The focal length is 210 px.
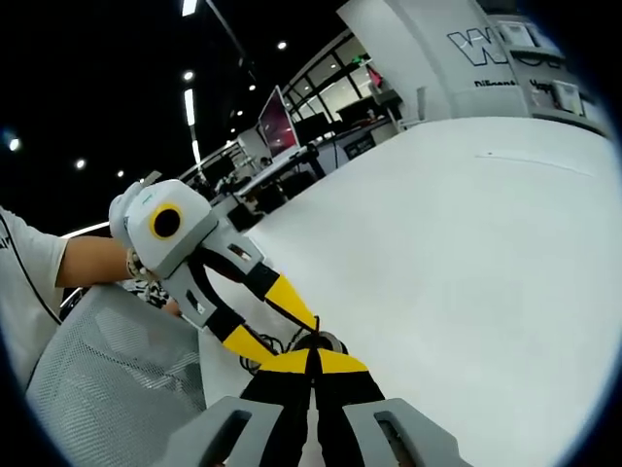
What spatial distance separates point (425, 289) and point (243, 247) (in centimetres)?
15.1

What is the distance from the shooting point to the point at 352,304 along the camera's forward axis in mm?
175

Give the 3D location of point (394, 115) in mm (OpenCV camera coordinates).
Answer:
(783, -1268, 1614)

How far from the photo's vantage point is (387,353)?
12.2 cm

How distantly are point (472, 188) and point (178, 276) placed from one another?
0.341 meters

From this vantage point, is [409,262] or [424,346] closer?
[424,346]

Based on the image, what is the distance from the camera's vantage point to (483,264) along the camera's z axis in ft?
0.415

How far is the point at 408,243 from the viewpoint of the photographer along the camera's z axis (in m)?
0.197

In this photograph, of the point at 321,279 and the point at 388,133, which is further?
the point at 388,133

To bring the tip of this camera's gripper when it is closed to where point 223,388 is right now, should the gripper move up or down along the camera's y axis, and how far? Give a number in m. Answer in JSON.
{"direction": "down", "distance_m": 0.083}

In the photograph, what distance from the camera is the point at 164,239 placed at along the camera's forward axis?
12.3 centimetres

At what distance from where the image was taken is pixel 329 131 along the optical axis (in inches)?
82.55

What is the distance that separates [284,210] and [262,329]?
1.203 ft

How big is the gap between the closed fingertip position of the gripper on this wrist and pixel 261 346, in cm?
4.0

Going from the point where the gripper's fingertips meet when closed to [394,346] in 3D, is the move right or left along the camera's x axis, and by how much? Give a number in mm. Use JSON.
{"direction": "right", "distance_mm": 52}

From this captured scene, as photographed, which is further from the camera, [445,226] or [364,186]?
[364,186]

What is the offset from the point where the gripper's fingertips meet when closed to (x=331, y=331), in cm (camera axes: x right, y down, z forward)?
(1.1, 1.1, 3.7)

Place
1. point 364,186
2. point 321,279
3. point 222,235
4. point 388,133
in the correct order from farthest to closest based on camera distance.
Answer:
point 388,133, point 364,186, point 321,279, point 222,235

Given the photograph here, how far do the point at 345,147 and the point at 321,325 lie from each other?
174.0 centimetres

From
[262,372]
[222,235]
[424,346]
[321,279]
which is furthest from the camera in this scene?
[321,279]

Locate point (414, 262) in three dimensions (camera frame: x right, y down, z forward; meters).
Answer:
(0.093, 0.016, 0.174)

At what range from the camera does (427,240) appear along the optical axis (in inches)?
7.29

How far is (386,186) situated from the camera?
335 millimetres

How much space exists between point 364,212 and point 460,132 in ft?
1.346

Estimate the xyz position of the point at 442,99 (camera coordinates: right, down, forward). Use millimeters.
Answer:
(1072, -1210, 1140)

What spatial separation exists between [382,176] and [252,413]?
0.414 meters

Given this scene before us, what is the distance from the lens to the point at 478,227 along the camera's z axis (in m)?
0.156
